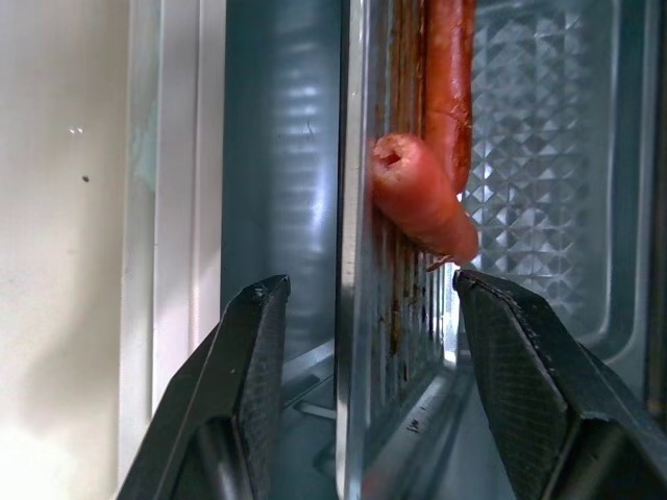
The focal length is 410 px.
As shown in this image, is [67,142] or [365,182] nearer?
[365,182]

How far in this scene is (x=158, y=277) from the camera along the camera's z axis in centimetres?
10.1

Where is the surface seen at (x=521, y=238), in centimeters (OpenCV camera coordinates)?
(10.5, -0.6, 22.3)

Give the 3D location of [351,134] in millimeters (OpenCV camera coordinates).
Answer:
(5, -26, 94)

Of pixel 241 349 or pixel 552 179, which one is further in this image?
pixel 552 179

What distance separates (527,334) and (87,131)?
0.479ft

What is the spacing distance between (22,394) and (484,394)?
0.13m

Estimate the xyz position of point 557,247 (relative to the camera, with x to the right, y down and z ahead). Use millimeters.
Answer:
(121, -1, 216)

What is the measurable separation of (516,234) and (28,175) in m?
0.22

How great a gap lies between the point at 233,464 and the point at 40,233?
4.22 inches

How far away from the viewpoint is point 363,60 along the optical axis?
9.2cm

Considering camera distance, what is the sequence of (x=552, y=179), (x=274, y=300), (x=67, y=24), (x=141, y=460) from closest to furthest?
(x=141, y=460) → (x=274, y=300) → (x=67, y=24) → (x=552, y=179)

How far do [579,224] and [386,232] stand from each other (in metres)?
0.15

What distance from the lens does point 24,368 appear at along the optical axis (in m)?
0.12

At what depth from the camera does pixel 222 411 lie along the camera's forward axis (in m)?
0.06

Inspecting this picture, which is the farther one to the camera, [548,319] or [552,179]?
[552,179]

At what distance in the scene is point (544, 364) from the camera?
6.3cm

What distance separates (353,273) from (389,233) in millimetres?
27

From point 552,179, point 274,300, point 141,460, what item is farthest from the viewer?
point 552,179

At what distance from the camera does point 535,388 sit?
0.06m

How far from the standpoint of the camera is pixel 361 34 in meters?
0.09

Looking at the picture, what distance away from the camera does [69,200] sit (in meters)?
0.14

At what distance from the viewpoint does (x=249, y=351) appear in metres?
0.07
